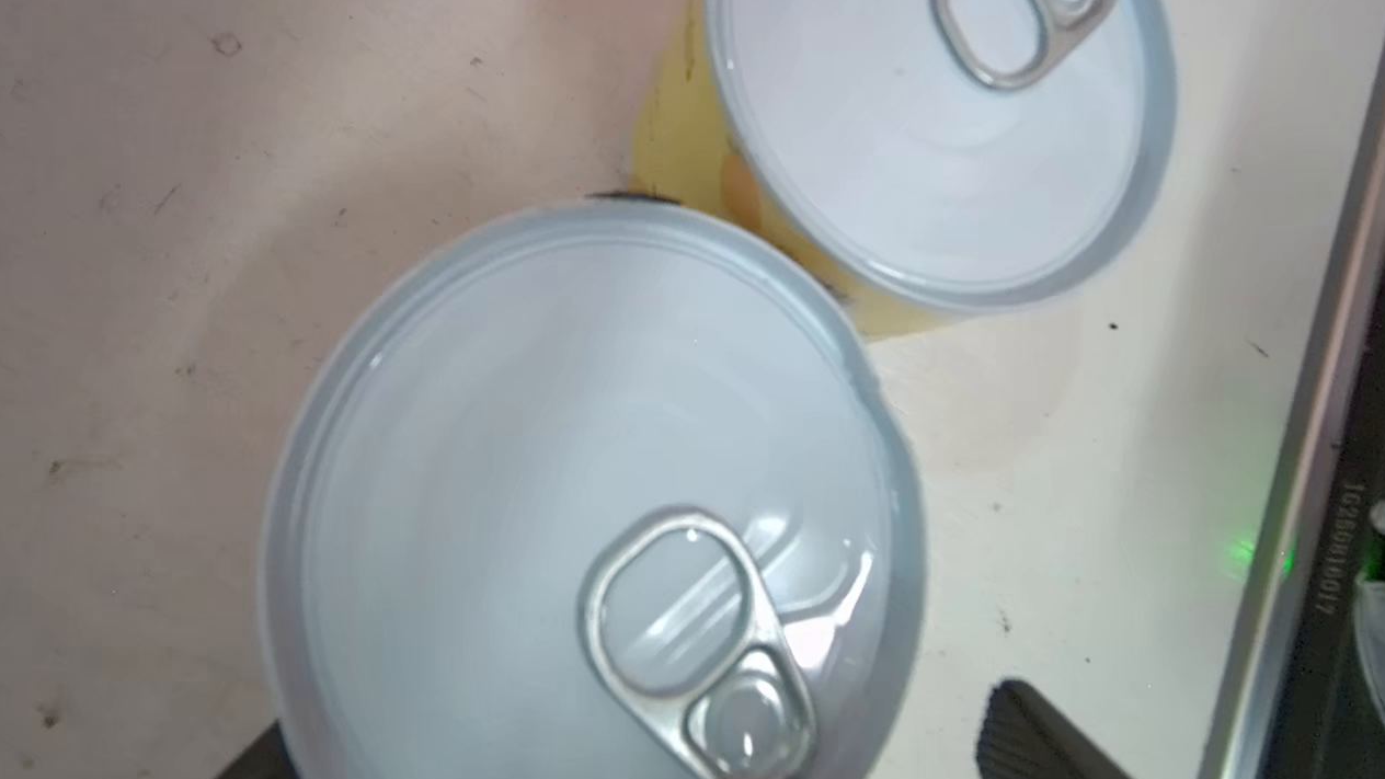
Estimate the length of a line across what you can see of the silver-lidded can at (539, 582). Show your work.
True span ≈ 7.5 cm
Endpoints: (262, 629), (922, 519)
Apparent span = sqrt((922 - 262)^2 + (629 - 519)^2) = 669 px
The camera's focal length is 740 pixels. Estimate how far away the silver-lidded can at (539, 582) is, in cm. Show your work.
Depth = focal length * true span / apparent span = 740 * 7.5 / 669 = 8.3 cm
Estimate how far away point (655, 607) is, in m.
0.084
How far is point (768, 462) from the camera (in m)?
0.089
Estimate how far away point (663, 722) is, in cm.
8.2
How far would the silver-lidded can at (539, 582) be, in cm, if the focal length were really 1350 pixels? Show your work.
Depth = focal length * true span / apparent span = 1350 * 7.5 / 669 = 15.1 cm
